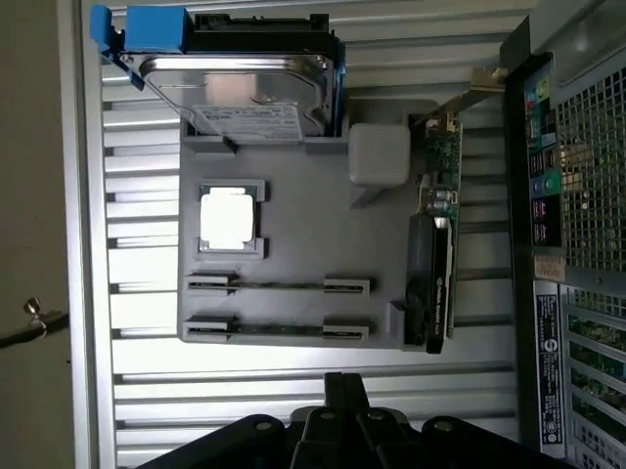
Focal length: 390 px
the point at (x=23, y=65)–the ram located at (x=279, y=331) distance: 1.524 m.
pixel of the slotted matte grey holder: (x=292, y=226)
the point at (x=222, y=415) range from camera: 0.332 m.
